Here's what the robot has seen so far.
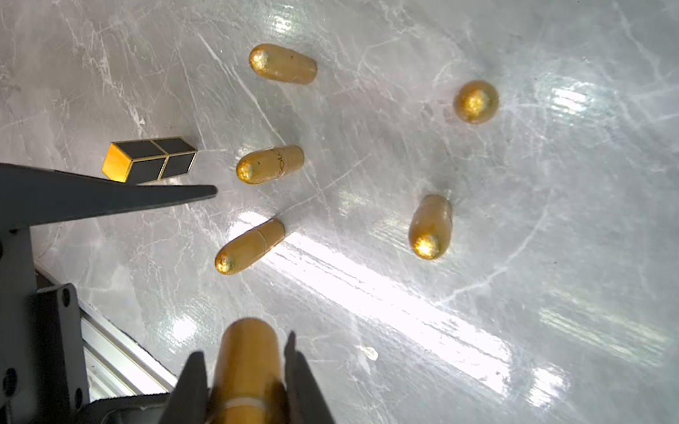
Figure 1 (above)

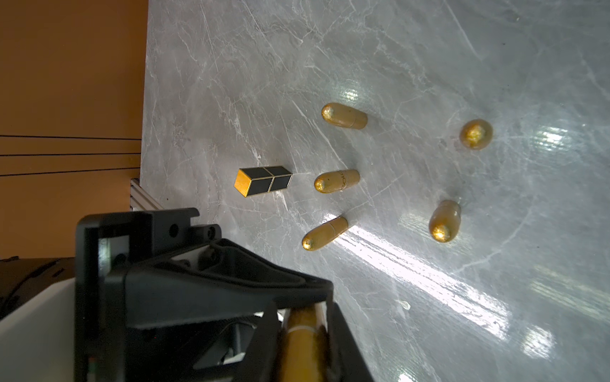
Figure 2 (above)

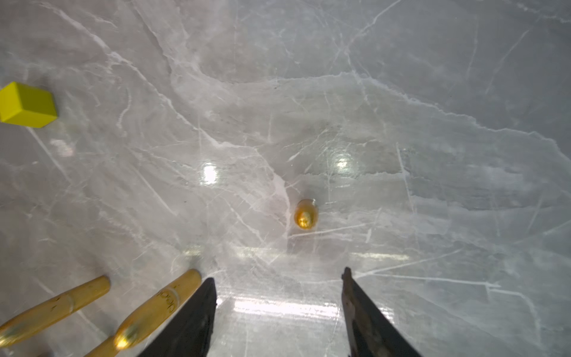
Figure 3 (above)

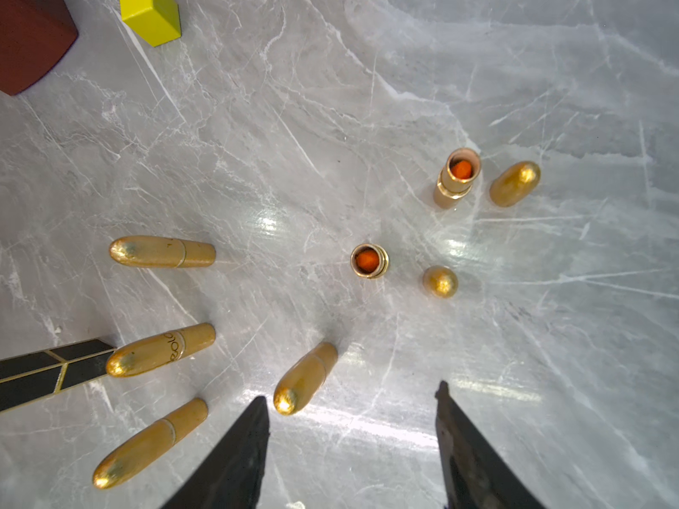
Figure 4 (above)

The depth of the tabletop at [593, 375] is 7 inches.
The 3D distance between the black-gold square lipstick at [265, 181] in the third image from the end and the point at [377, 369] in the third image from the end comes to 9 inches.
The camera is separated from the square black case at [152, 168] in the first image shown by 10 inches.
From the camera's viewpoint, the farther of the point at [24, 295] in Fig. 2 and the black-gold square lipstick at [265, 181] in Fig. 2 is the black-gold square lipstick at [265, 181] in Fig. 2.
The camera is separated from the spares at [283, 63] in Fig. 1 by 8 inches.
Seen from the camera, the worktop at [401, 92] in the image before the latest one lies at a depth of 6 inches.
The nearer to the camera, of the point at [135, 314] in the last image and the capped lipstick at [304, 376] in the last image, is the capped lipstick at [304, 376] in the last image.
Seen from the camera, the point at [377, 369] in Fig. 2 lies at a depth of 11 inches.
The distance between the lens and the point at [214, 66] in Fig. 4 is 10 inches.
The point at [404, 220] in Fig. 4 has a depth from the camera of 8 inches.
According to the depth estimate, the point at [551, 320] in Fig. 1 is 10 inches from the camera.
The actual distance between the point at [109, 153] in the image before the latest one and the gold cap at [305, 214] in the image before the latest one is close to 9 inches.
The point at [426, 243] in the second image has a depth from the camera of 9 inches.
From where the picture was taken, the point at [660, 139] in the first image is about 9 inches away.
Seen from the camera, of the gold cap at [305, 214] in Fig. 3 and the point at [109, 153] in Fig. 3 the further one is the point at [109, 153] in Fig. 3.
